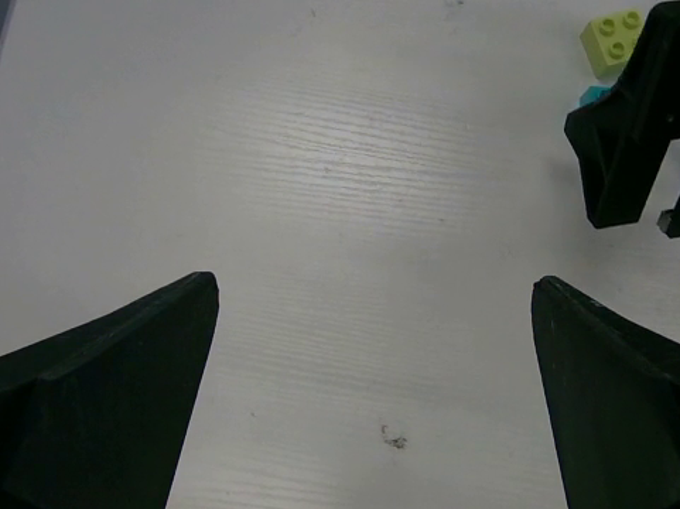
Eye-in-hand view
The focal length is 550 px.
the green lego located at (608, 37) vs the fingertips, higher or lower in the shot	higher
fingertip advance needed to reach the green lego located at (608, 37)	22 centimetres
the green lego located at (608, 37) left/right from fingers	14 centimetres right
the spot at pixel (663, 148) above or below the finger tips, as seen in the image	above
